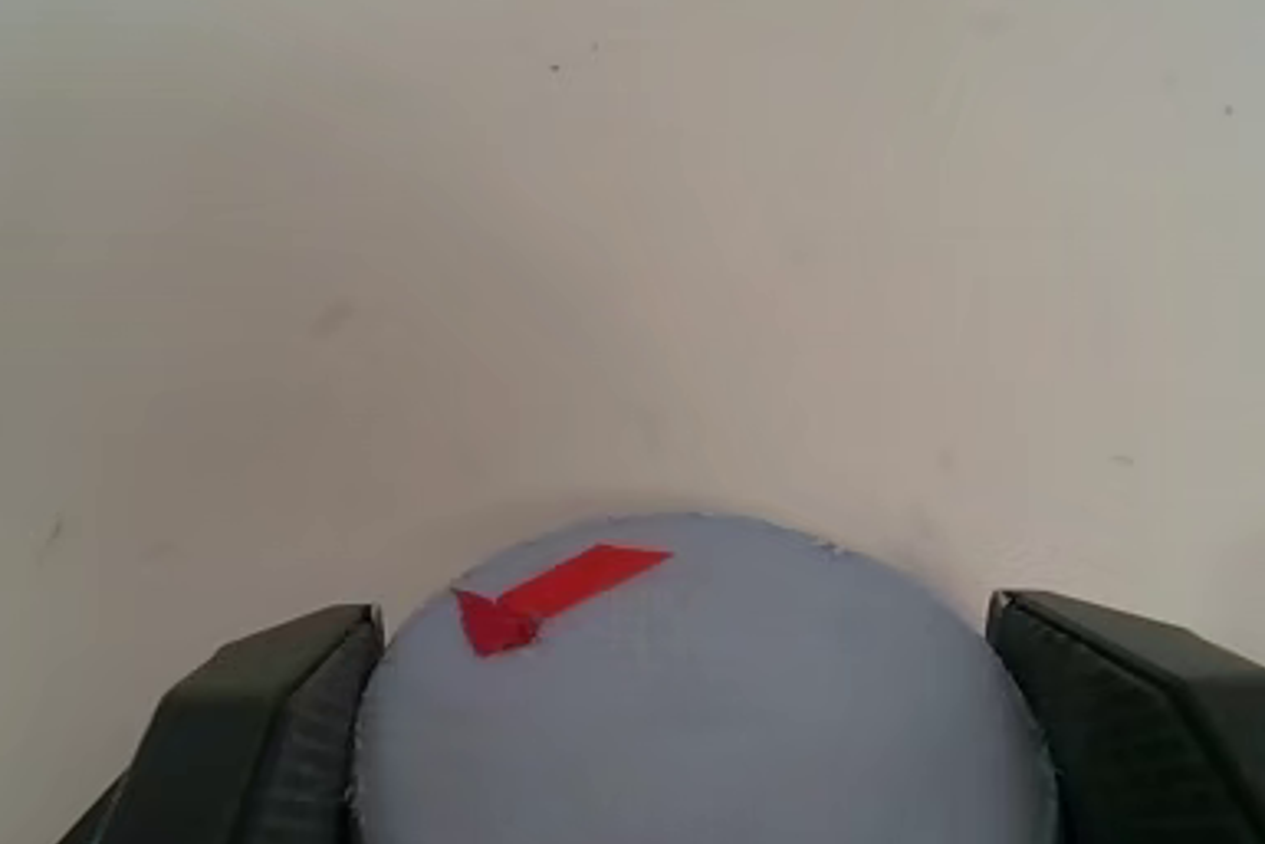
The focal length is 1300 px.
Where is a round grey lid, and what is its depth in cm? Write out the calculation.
Pixel: (704, 809)
Opposite edges: (356, 827), (1056, 827)
Apparent size = 1056 - 356 = 700 px
Actual size: about 4.5 cm
Distance = focal length * actual size / apparent size = 1300 * 4.5 / 700 = 8.4 cm
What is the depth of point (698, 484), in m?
0.123
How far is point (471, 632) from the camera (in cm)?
9.3
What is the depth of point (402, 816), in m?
0.083
